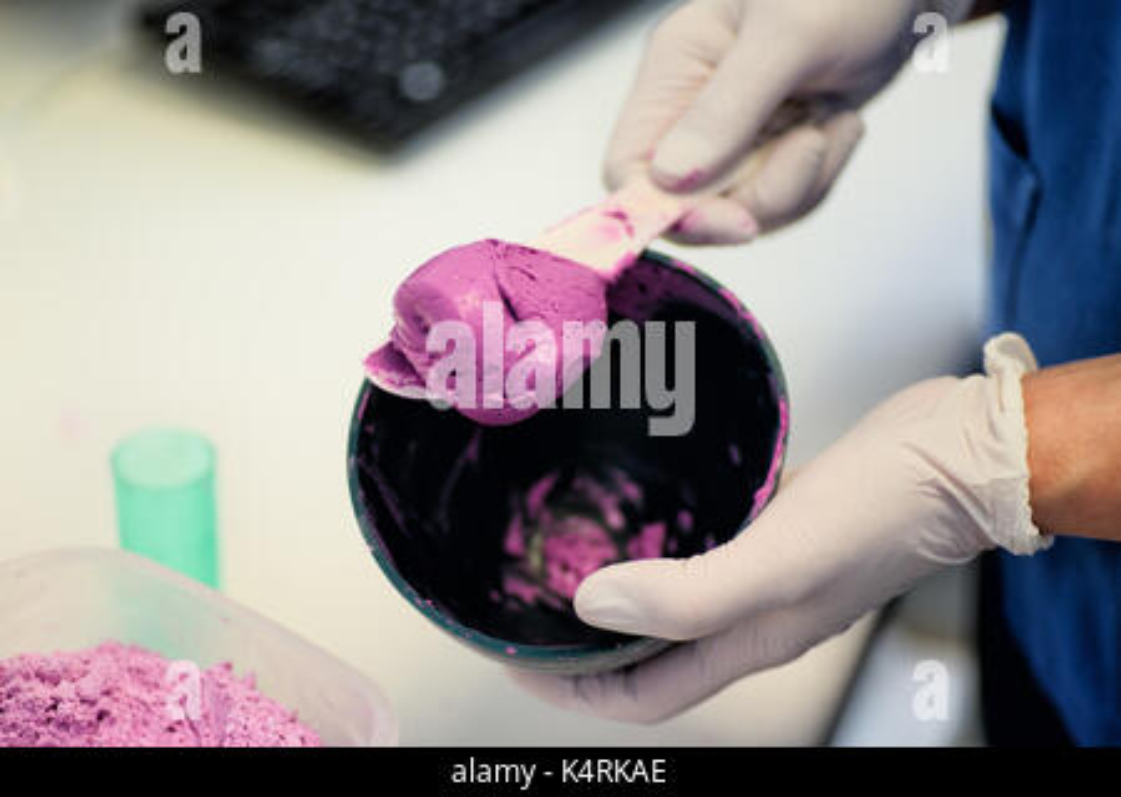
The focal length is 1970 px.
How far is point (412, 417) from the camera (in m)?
0.66
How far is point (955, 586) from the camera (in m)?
0.83
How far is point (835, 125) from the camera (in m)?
0.79
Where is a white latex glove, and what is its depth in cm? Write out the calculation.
Location: (823, 544)
Opposite edges: (559, 703), (1022, 419)
Size in pixels = sqrt((1022 - 559)**2 + (703 - 419)**2) = 543 px
True size ~ 17.9 cm
Depth = focal length * true size / size in pixels = 1970 * 17.9 / 543 = 64.9 cm
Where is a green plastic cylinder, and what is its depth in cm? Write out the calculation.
Location: (168, 499)
Opposite edges: (148, 429), (190, 576)
Size in pixels = sqrt((190 - 148)**2 + (576 - 429)**2) = 153 px
True size ~ 5.5 cm
Depth = focal length * true size / size in pixels = 1970 * 5.5 / 153 = 70.8 cm
